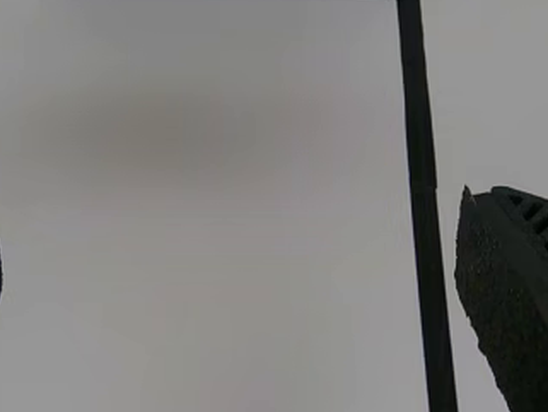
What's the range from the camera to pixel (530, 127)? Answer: 49.2 cm
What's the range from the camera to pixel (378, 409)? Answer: 41.9 cm
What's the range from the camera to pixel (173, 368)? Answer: 42.7 cm
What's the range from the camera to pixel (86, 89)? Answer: 50.0 cm
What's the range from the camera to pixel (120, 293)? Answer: 44.4 cm
